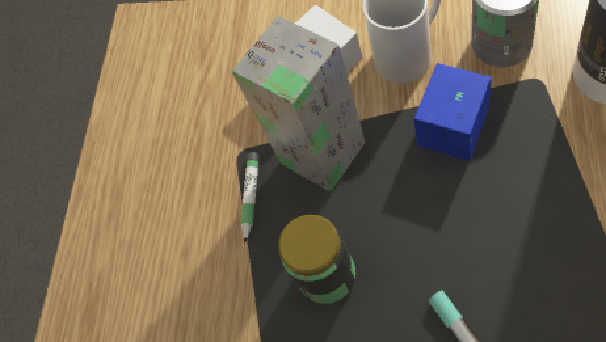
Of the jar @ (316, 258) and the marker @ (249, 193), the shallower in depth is the jar.
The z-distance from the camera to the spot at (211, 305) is 77cm.
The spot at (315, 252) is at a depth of 66cm.
